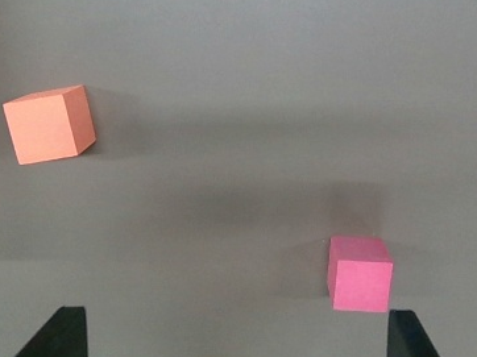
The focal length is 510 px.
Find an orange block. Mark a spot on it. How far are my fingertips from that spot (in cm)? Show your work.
Where the fingertips would meet: pixel (239, 321), depth ≈ 16.4 cm
Orange block: pixel (49, 123), depth ≈ 49.0 cm
Ahead = object depth − fingertip depth = 49.0 − 16.4 = 32.6 cm
Right of the fingertips ≈ -20.4 cm
Down from the fingertips ≈ -6.7 cm
Distance = √(ahead² + right² + down²) = √(32.6² + (-20.4)² + (-6.7)²) = 39.0 cm
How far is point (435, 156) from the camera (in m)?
0.569
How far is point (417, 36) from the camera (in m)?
0.537
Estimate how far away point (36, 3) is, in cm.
52.3
